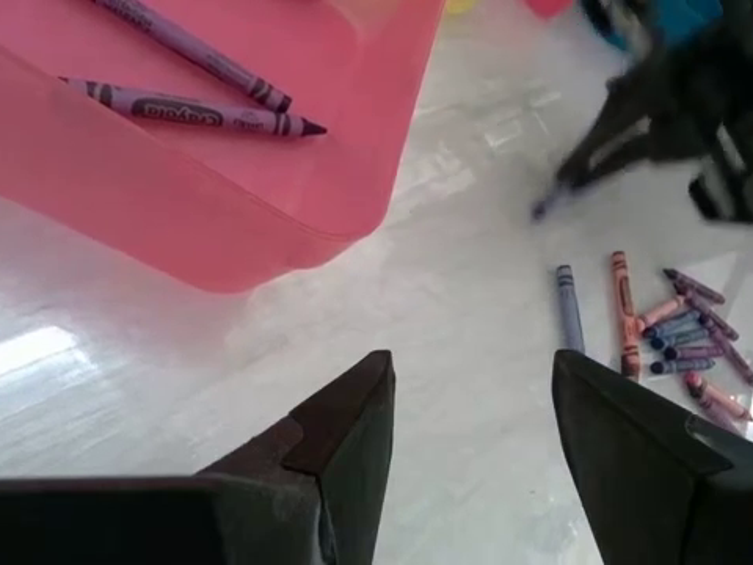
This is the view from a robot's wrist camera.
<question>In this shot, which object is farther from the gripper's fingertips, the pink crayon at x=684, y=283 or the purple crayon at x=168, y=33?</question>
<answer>pink crayon</answer>
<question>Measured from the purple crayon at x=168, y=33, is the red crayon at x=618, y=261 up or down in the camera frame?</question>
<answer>down</answer>
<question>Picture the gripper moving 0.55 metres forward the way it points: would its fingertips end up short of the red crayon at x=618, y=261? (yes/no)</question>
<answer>no</answer>
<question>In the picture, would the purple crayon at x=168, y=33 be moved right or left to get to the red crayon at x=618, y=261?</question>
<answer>right</answer>
